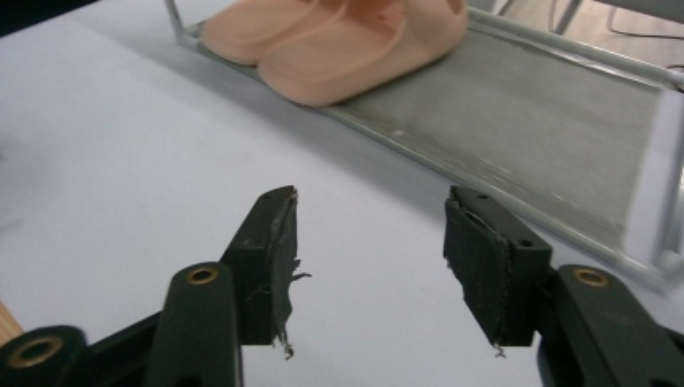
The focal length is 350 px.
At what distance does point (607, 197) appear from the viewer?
0.265 meters

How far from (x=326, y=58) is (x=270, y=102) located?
6.6 centimetres

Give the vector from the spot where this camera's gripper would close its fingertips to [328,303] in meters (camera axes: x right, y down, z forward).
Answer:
(-0.017, 0.060, 0.105)

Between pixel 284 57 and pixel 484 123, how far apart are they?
0.613ft

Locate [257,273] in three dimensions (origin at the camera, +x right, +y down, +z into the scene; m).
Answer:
(-0.017, 0.016, 0.072)

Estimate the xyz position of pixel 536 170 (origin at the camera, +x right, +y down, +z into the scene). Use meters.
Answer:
(0.157, -0.019, 0.280)

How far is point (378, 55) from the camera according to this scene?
12.32 inches

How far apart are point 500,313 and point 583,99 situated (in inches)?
13.58

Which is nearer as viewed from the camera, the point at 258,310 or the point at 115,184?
the point at 258,310

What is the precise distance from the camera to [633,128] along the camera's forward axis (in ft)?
1.021

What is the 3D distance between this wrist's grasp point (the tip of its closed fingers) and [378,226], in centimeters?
14.1

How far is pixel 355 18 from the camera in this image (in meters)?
0.359

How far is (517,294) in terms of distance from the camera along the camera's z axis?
7.4 cm

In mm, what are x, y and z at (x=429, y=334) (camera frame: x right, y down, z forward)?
(53, 84, 208)

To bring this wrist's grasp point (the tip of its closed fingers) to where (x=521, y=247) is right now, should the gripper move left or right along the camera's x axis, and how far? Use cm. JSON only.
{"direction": "right", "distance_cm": 2.8}

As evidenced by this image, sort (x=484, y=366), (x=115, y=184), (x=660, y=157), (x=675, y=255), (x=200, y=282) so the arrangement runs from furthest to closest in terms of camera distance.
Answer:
(x=660, y=157) → (x=115, y=184) → (x=675, y=255) → (x=484, y=366) → (x=200, y=282)

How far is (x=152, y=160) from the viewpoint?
0.938 feet

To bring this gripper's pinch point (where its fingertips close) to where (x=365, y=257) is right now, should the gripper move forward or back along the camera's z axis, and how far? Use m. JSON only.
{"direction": "forward", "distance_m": 0.124}

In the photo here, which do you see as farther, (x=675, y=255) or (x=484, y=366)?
(x=675, y=255)

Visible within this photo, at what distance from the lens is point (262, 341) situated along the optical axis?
2.96 inches

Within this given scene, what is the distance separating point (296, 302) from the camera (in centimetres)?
21.9

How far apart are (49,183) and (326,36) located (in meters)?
0.265

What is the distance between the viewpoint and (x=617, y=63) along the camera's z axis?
36.0 cm

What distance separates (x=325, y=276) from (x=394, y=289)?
4.5cm

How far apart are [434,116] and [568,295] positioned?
271 mm

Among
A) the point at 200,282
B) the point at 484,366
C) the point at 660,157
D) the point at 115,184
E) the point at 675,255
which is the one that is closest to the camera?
the point at 200,282

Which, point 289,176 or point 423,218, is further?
point 289,176
